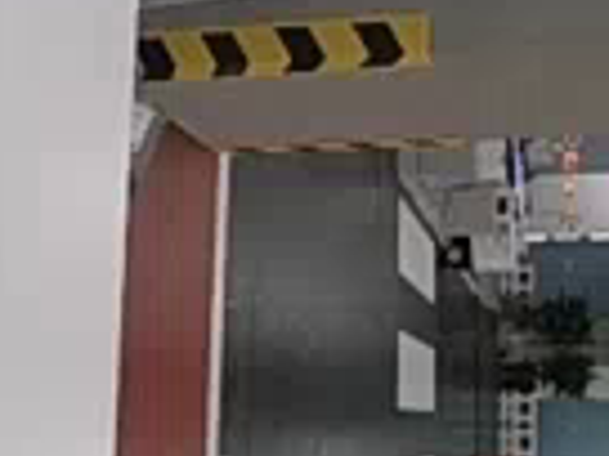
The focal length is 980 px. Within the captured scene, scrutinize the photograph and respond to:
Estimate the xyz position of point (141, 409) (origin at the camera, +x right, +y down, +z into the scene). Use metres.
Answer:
(-0.446, 0.495, 2.630)

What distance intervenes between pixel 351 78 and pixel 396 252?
14.453ft

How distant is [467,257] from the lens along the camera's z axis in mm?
9424

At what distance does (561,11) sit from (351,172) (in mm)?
3287

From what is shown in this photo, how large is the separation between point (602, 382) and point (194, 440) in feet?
30.378

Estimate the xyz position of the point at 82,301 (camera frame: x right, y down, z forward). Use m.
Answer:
(-0.134, 0.045, 0.585)

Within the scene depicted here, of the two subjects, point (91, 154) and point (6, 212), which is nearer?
point (6, 212)

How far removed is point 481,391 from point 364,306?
19.348 ft

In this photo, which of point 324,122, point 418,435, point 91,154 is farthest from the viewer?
point 418,435

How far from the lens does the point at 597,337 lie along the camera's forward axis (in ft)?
37.736

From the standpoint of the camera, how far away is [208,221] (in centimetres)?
321.6

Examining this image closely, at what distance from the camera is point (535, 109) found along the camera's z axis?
2661mm

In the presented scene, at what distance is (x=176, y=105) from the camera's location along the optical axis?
8.933 feet

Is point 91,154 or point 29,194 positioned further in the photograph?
point 91,154

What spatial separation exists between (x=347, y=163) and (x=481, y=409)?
6.598m

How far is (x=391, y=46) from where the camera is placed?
228.9cm

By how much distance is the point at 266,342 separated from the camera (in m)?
3.784

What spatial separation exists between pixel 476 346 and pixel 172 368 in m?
8.578

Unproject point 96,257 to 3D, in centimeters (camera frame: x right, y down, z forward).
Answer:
(-13.0, 1.9, 60.4)

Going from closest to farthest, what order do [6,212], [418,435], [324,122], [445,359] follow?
[6,212], [324,122], [418,435], [445,359]

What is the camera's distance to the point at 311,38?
2326 millimetres

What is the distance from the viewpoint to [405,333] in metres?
7.004

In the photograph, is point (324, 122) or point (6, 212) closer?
point (6, 212)
